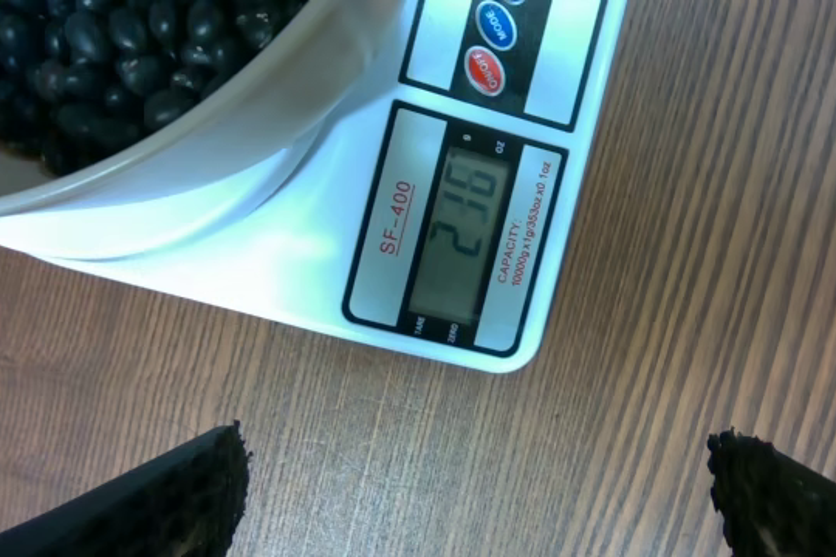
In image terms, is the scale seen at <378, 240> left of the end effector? yes
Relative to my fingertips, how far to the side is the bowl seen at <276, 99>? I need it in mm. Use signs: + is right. -32
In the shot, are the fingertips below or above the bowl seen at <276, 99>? below
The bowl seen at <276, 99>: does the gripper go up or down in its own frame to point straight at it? up
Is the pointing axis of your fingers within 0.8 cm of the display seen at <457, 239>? no
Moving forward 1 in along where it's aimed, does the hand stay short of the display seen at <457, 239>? yes
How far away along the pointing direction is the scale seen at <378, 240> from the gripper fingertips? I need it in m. 0.071
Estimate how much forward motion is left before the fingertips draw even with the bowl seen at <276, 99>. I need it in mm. 11
